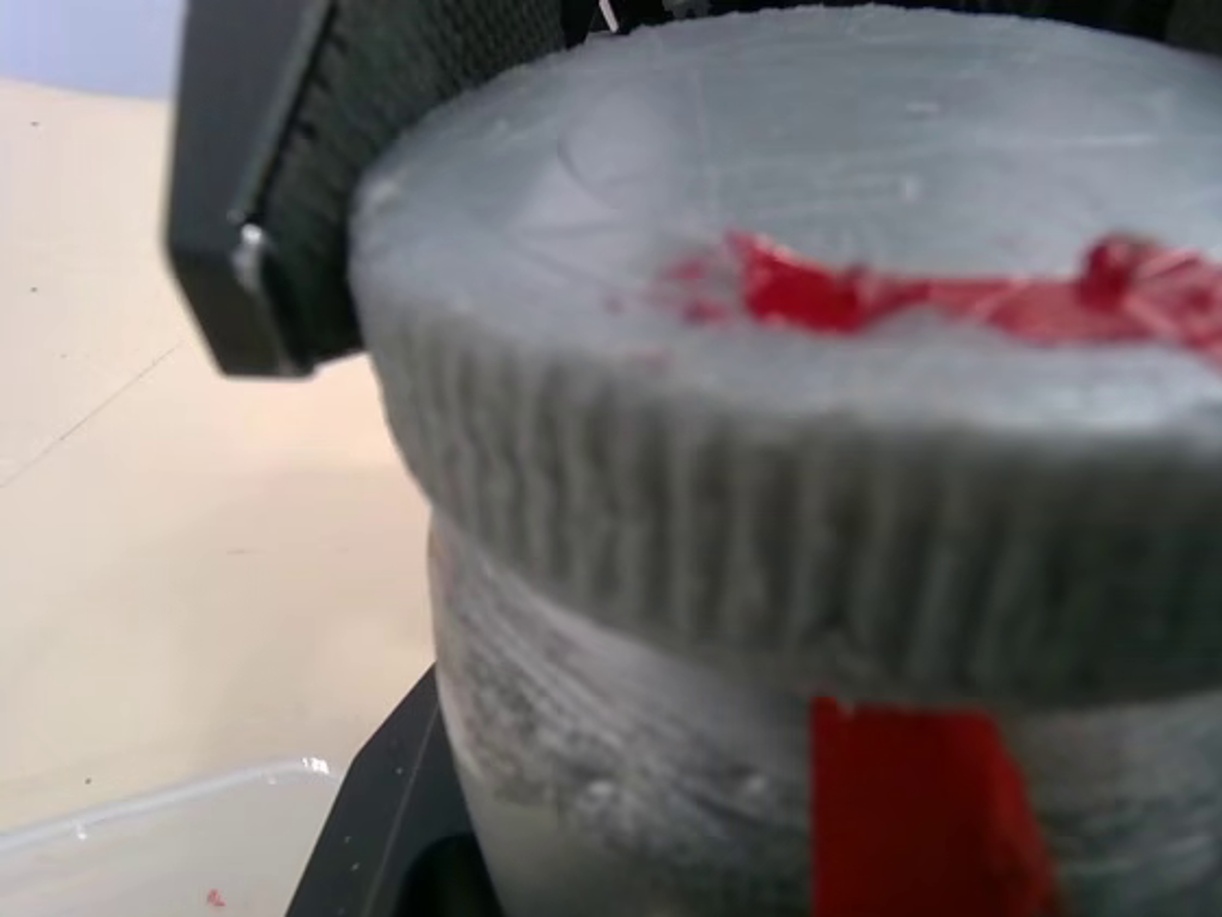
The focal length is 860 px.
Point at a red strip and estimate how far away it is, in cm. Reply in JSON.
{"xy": [937, 909], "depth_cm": 5.6}
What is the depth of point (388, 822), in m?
0.063
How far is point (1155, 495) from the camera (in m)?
0.046
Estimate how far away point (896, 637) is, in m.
0.051
